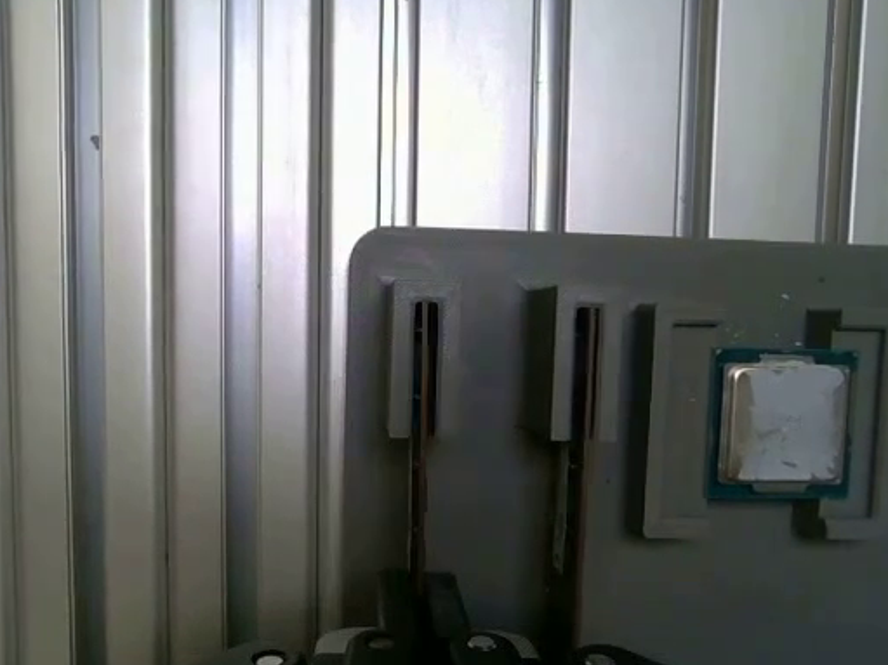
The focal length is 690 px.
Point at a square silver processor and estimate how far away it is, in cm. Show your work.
Position in the image: (786, 403)
Endpoints: (780, 489), (787, 356)
Apparent size = sqrt((787 - 780)**2 + (489 - 356)**2) = 133 px
Actual size ~ 3.3 cm
Distance = focal length * actual size / apparent size = 690 * 3.3 / 133 = 17.1 cm
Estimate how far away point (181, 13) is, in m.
0.169
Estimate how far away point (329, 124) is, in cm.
17.2
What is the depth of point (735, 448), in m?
0.163
